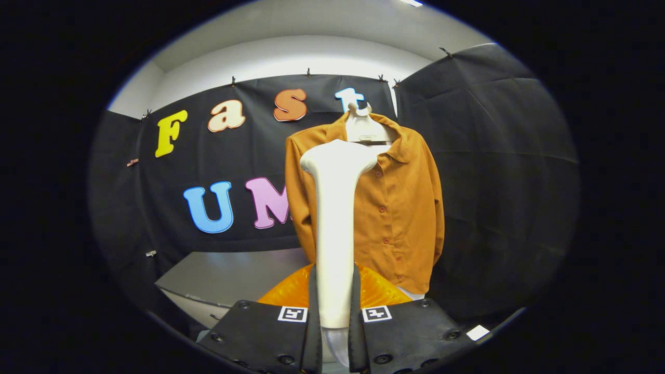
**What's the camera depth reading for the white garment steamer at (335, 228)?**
~12.6 cm

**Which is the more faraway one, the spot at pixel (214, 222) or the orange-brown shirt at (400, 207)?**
the spot at pixel (214, 222)

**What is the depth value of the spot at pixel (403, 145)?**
~42.0 cm

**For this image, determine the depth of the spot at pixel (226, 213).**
~80.0 cm

